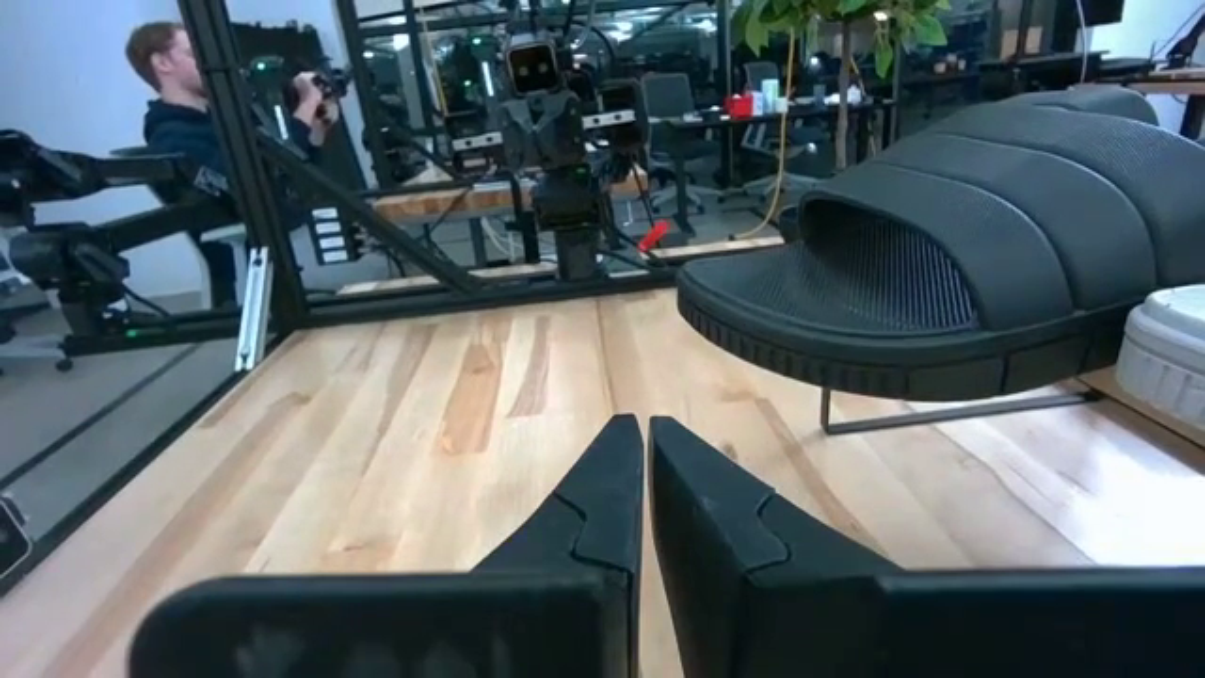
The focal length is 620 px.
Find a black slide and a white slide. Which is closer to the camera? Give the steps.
Black slide: pixel (976, 257), depth ≈ 16.6 cm
White slide: pixel (1160, 360), depth ≈ 14.3 cm
Depths: 14.3 < 16.6
Closer to the camera: white slide
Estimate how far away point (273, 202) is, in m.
0.705
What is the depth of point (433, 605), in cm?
3.5
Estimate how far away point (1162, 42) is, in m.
3.161
